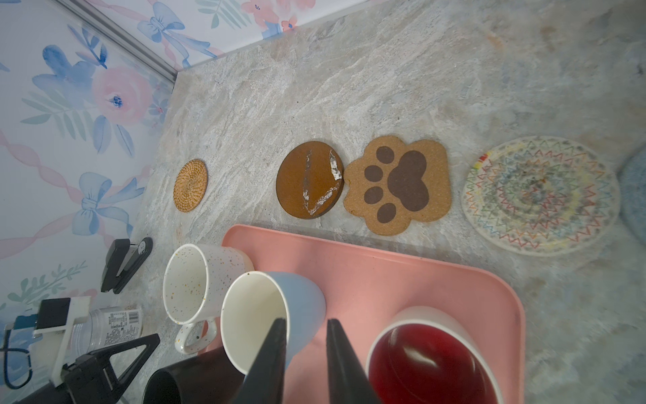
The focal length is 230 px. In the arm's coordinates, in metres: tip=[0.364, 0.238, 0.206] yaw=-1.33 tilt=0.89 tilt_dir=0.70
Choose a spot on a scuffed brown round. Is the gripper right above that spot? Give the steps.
Scuffed brown round: at (309, 180)
Where the gripper would land: (391, 300)
Offset right in the picture: about -0.100 m
Offset up in the picture: about 0.151 m
Picture right, in the arm's axes = (cos(yaw), sin(yaw)) = (cos(-1.33), sin(-1.33)) = (0.238, -0.971)
Picture up, in the arm's axes = (-sin(yaw), cos(yaw)) = (0.971, 0.238)
Move = offset right * picture right + offset up * picture up = -0.100 * (0.238, -0.971) + 0.151 * (0.971, 0.238) = (0.123, 0.133) m
Goal = tip + move = (0.364, 0.238) + (0.123, 0.133) = (0.487, 0.371) m
Distance to move = sqrt(0.123^2 + 0.133^2) = 0.181 m
Lined up (within 0.02 m)? 0.181 >= 0.02, so no
